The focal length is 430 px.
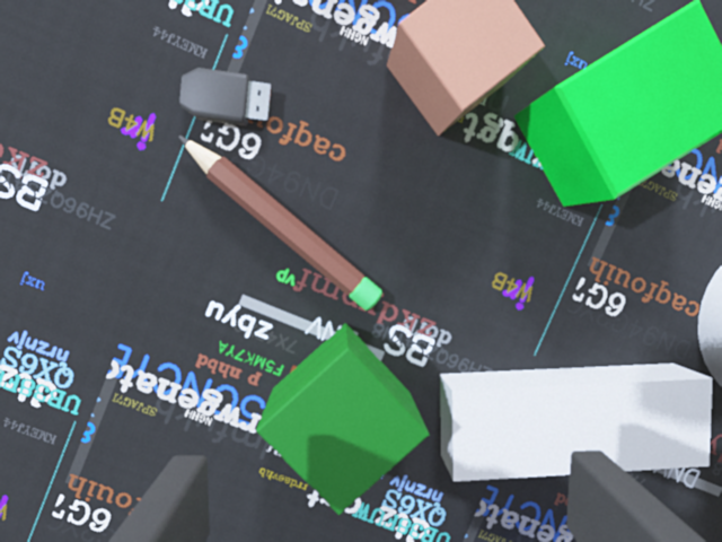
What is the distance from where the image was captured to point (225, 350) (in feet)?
0.603

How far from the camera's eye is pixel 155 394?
18.4 cm

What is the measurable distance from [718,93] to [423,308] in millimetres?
131

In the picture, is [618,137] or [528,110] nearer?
[618,137]

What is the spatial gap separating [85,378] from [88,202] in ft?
0.244

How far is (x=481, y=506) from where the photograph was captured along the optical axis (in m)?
0.196

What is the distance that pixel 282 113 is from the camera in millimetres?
177

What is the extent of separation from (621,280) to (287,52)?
176mm

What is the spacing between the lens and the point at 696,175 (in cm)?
18.9

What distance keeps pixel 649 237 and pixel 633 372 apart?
60 millimetres

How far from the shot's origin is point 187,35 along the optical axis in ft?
0.568

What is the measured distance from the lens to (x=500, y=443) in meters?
0.172

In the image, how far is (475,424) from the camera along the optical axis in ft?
0.561

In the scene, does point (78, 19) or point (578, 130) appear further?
point (78, 19)

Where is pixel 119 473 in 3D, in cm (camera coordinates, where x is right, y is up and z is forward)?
(-10.5, -8.8, 18.5)

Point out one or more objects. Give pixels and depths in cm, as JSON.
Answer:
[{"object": "block", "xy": [573, 417], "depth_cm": 17.3}, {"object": "pencil", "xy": [284, 226], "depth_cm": 17.1}, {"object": "cube", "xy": [342, 420], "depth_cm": 14.5}, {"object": "plug", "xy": [225, 97], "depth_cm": 16.7}]

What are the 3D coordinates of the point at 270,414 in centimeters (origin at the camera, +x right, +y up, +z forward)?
(-3.1, -5.0, 14.7)

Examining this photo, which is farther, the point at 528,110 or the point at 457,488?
the point at 457,488
